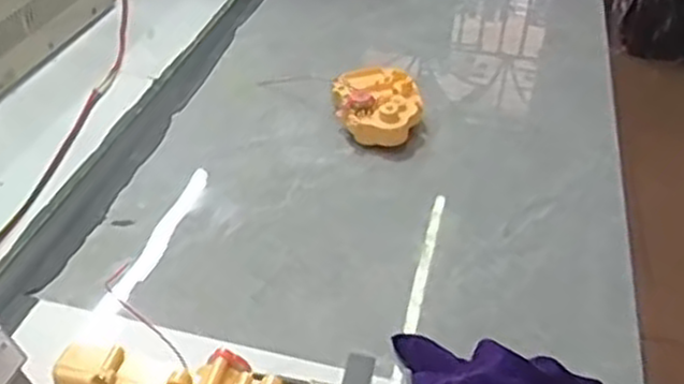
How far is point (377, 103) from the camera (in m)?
0.69
